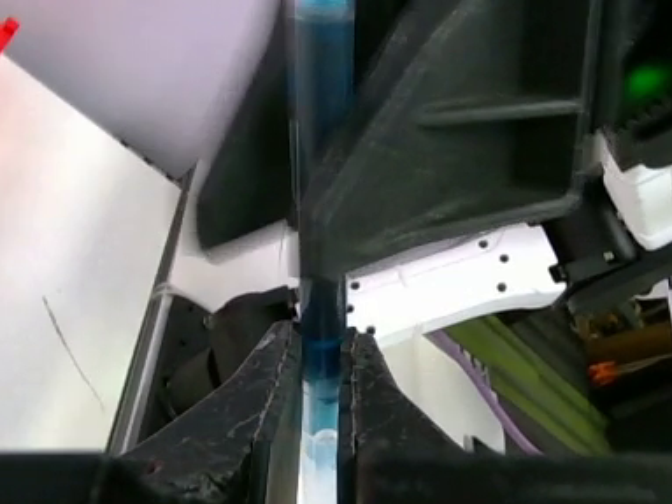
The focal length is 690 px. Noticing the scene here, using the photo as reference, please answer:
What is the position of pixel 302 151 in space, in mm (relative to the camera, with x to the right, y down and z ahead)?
(-6, -17, 122)

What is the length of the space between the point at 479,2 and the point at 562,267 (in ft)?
1.29

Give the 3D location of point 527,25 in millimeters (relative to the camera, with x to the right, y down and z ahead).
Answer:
(42, -50, 151)

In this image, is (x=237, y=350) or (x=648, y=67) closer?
(x=648, y=67)

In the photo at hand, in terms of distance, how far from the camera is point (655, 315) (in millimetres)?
4343

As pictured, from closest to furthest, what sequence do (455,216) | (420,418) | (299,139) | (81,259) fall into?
(420,418), (299,139), (455,216), (81,259)

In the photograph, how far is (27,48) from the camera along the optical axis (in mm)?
670

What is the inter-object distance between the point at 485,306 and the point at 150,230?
0.33 m

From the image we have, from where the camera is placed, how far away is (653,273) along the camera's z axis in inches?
18.86

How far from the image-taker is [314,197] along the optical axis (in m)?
0.12

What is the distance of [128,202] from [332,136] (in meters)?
0.58

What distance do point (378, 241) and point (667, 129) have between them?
0.652ft

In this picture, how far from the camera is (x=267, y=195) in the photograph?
0.482ft

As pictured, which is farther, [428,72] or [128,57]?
[128,57]

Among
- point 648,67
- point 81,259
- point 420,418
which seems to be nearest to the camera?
point 420,418

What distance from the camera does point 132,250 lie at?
63.2 centimetres

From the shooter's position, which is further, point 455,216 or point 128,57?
point 128,57

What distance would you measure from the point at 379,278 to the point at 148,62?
349 millimetres

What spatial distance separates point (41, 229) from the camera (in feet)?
1.85

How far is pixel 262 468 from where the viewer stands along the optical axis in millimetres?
75

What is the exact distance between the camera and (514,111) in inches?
5.85

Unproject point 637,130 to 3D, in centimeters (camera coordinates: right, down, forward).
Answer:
(12.3, -4.9, 27.8)

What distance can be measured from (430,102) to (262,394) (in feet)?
0.21
